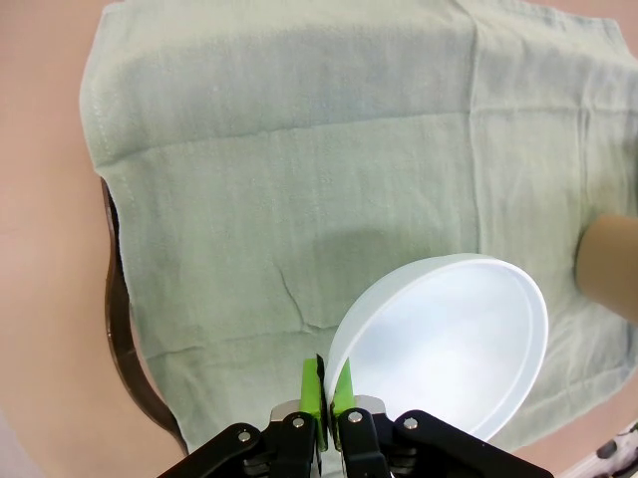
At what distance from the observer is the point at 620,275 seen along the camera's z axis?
18.4 centimetres

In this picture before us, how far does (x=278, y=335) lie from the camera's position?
199 mm

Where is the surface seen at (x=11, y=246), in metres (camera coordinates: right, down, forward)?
(-0.177, 0.000, 0.159)

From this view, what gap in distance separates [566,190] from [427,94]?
0.139 m

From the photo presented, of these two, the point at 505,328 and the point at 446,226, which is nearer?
the point at 505,328

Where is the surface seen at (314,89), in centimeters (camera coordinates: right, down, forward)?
(0.0, -8.1, 17.4)

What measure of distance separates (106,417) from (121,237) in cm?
12.4

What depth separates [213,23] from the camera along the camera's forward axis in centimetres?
15.7

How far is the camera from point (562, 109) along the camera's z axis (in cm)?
20.9

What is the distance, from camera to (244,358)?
0.198m

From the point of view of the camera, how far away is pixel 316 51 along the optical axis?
17.1cm

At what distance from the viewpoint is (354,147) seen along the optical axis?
0.185m

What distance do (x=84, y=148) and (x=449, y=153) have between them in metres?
0.203

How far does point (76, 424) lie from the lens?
18.9 cm

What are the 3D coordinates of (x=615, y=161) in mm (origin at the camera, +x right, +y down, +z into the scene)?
(267, -75, 235)

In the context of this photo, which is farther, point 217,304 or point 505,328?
point 217,304

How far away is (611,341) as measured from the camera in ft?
0.917

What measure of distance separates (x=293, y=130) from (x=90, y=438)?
0.242 m

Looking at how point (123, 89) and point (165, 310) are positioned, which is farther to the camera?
point (165, 310)

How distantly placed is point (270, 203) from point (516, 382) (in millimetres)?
161

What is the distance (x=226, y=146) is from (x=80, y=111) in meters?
0.084
